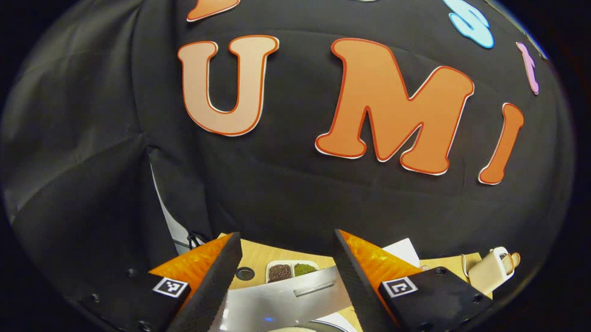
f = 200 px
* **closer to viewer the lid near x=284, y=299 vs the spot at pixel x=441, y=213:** the lid near x=284, y=299
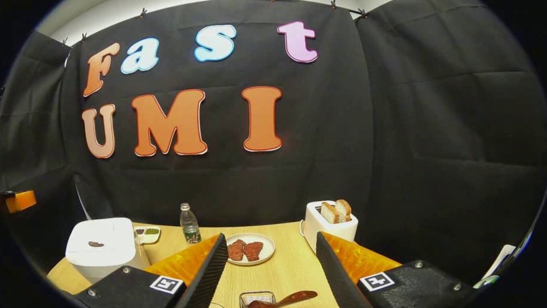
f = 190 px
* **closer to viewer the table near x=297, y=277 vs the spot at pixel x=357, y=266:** the spot at pixel x=357, y=266
